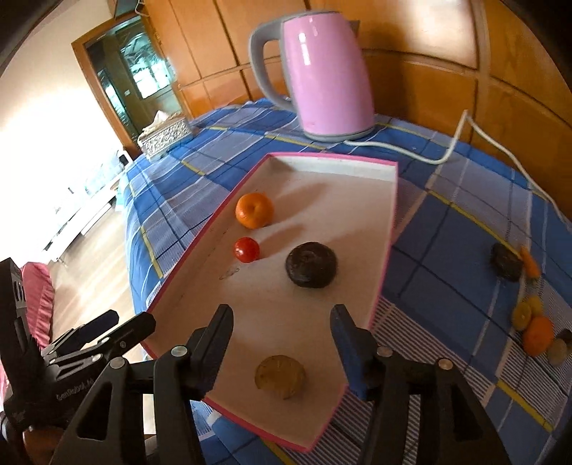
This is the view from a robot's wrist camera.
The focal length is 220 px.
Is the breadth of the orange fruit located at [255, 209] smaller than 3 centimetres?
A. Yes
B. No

B.

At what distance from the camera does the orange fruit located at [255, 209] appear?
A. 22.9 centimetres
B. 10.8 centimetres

A.

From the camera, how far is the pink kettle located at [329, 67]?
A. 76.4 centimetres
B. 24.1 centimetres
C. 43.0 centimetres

B.

